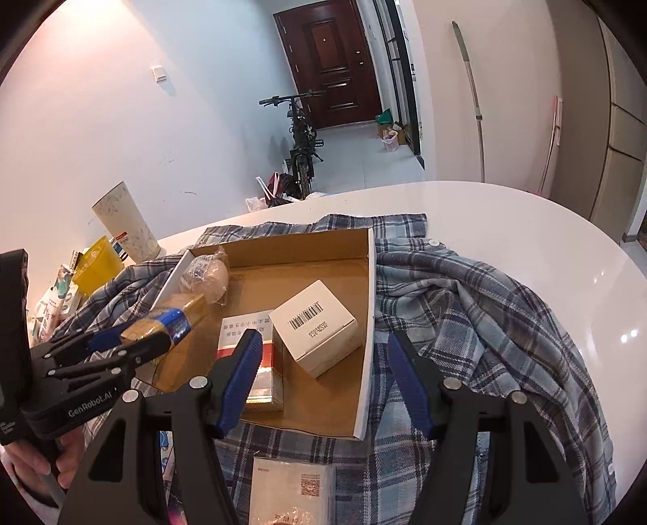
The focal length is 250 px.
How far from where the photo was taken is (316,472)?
117 millimetres

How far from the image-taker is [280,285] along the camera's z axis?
0.267m

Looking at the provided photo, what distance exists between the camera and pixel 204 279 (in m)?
0.230

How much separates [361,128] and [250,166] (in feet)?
7.308

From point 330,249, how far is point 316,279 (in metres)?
0.034

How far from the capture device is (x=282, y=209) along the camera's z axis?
1.336 feet

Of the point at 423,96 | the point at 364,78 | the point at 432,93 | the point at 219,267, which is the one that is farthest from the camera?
the point at 364,78

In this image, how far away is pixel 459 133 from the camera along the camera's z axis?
104.6 cm

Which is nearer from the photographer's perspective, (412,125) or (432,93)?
(432,93)

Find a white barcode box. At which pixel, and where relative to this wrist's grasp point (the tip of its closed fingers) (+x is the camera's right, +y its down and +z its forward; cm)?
(316, 327), offset (-0.6, 0.4, 4.1)

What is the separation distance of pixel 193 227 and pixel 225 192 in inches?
15.83

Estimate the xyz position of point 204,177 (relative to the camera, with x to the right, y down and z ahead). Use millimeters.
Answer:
(-655, -512, 1206)

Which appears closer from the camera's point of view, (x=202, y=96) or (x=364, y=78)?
(x=202, y=96)

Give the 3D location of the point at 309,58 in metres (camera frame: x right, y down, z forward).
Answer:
(-0.194, -3.145, 2.703)

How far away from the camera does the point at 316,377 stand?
186mm

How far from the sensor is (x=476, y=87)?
0.831 meters

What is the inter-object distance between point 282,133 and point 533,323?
2.879 m

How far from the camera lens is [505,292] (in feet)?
0.522

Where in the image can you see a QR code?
(311, 485)
